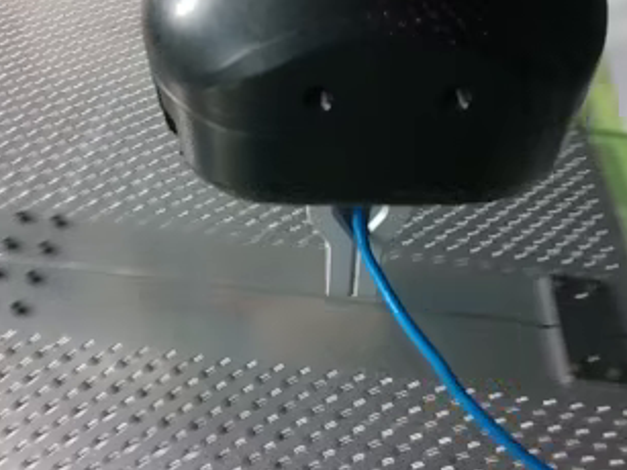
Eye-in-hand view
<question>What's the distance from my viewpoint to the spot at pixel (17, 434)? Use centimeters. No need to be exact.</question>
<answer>~41 centimeters</answer>
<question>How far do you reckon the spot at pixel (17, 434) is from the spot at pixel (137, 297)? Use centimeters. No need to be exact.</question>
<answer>~13 centimeters</answer>
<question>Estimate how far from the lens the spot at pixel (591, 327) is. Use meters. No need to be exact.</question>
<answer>~0.50 meters</answer>
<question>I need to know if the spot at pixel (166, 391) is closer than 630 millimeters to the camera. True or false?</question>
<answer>True</answer>
